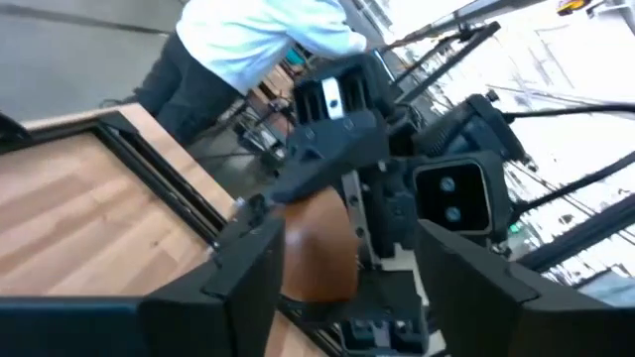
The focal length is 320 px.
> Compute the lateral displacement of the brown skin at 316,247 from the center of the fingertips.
0.012 m to the left
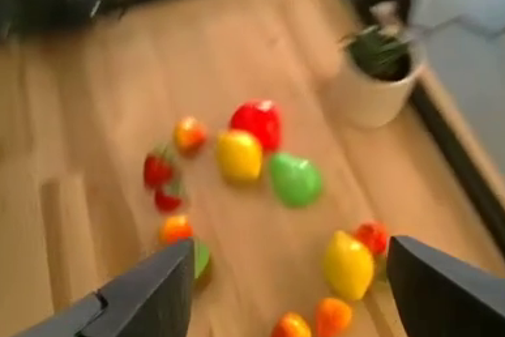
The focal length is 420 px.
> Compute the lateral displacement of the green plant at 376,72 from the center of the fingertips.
0.103 m to the right
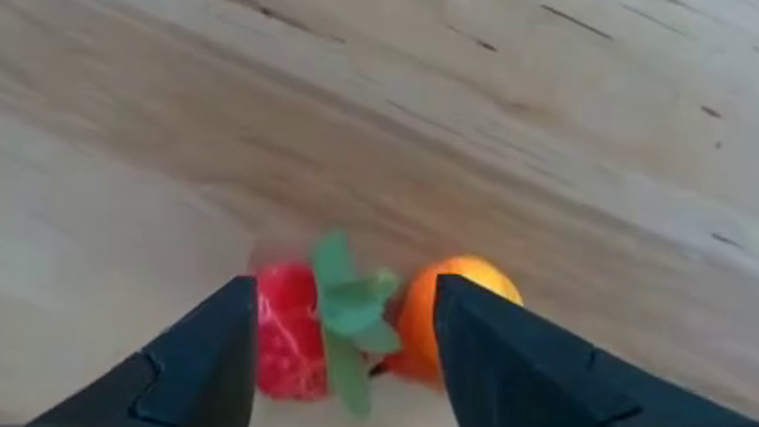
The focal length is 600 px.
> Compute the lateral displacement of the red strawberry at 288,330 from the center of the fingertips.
0.013 m to the left
